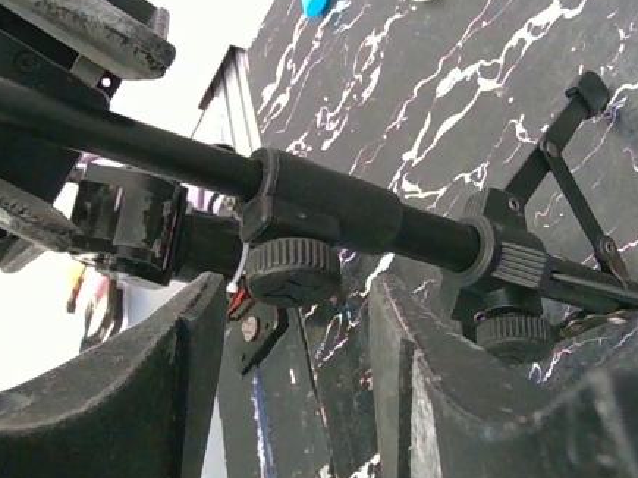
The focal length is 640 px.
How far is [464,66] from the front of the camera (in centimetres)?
35.7

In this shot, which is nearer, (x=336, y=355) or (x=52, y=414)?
(x=52, y=414)

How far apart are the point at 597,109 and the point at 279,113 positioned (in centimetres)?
35.8

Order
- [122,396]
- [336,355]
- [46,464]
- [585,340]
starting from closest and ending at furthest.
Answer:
[46,464] → [122,396] → [585,340] → [336,355]

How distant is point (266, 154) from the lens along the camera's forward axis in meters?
0.150

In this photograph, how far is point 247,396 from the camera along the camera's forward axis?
484mm

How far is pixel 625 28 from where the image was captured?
0.267 m

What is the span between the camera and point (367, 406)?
14.07 inches

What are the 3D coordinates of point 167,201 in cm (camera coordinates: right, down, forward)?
(-11.2, -2.8, 47.4)

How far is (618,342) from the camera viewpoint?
0.774ft

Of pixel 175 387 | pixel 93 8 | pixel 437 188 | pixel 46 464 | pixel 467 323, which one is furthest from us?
pixel 437 188

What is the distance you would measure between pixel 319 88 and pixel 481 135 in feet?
0.714

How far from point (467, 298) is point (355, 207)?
0.053 m

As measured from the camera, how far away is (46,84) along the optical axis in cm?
18.3

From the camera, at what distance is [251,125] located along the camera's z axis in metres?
0.636

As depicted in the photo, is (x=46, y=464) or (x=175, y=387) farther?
(x=175, y=387)

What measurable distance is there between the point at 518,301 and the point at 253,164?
0.088 metres

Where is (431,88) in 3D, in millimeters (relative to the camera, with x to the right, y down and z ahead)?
(69, -91, 381)

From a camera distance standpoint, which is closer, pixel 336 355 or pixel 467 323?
pixel 467 323

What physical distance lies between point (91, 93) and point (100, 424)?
5.75 inches

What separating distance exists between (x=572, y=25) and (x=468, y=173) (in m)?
0.087

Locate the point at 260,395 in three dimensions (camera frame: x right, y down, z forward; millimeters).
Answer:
(-43, 114, 473)

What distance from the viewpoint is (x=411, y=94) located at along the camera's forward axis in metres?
0.398
